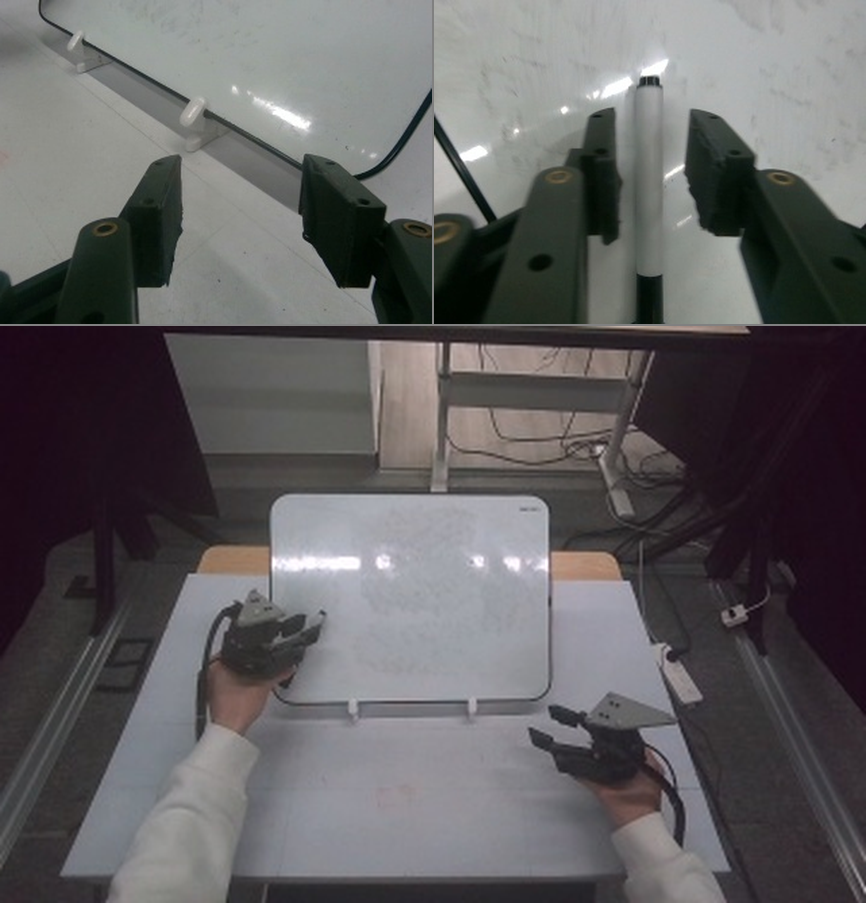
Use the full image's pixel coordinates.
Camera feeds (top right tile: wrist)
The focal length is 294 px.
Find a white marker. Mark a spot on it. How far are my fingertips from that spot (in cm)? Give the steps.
Where the fingertips would meet: pixel (646, 149), depth ≈ 10.8 cm
White marker: pixel (649, 176), depth ≈ 11.2 cm
Forward = object depth - fingertip depth = 11.2 - 10.8 = 0.4 cm
Right of the fingertips ≈ 0.1 cm
Down from the fingertips ≈ 1.0 cm
Total distance = sqrt(forward^2 + right^2 + down^2) = sqrt(0.4^2 + 0.1^2 + 1.0^2) = 1.1 cm
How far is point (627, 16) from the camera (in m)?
0.120
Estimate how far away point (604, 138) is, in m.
0.089
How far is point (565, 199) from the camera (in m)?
0.070
